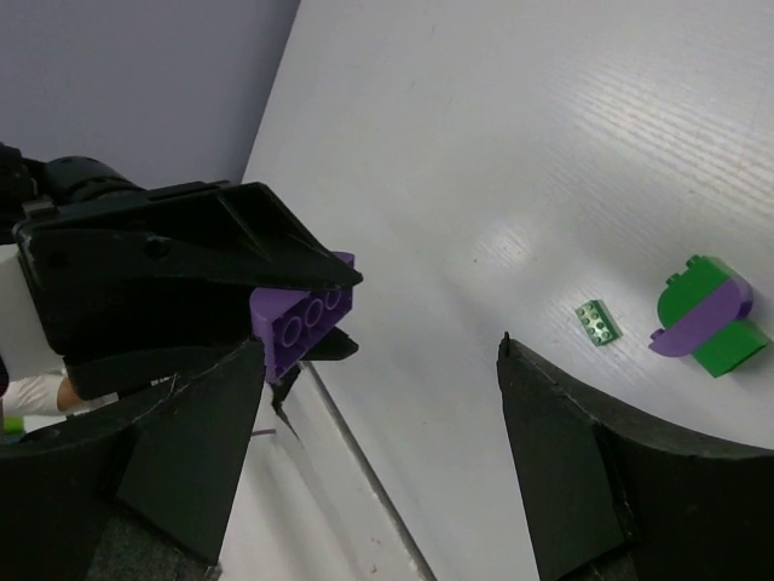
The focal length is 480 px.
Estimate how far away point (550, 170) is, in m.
0.390
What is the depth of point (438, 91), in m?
0.484
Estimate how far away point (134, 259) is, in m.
0.185
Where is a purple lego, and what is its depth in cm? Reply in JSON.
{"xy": [292, 320], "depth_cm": 18.7}
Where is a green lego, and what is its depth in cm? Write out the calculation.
Position in the image: (593, 314)
Edge pixels: (585, 302), (609, 342)
Span in the image = √((609 - 585)² + (342 - 302)²) = 47 px
Real span ≈ 3.3 cm
Distance from the camera = focal length · real span / span in the image = 480 · 3.3 / 47 = 33.7 cm
